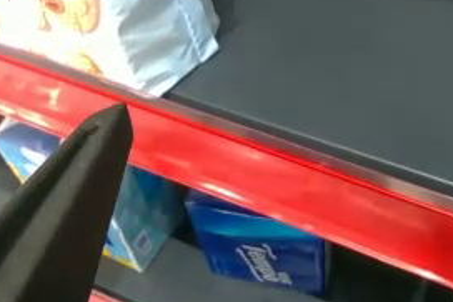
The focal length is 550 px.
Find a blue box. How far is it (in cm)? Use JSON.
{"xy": [258, 251], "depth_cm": 59.6}
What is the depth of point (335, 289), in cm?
65.4
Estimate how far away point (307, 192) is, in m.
0.271
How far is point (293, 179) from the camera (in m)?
0.270
